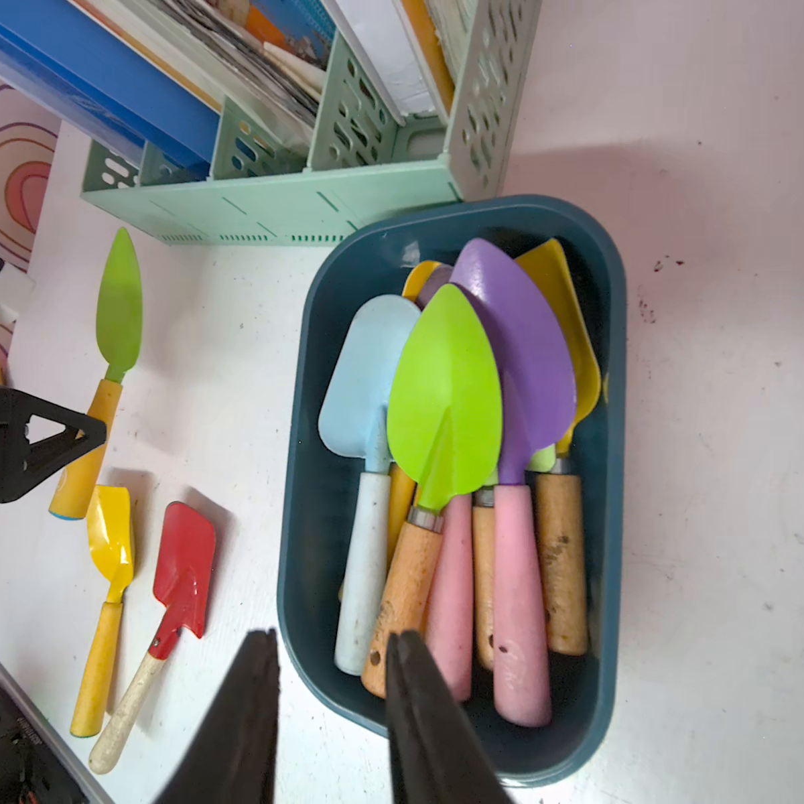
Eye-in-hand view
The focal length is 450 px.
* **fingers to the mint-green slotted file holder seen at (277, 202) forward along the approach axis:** 25 centimeters.
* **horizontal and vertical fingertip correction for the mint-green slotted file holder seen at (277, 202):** Left 4 centimeters, then up 6 centimeters.
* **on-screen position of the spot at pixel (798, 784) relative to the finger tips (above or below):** Below.
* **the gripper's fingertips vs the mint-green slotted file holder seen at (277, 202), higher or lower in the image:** Lower.
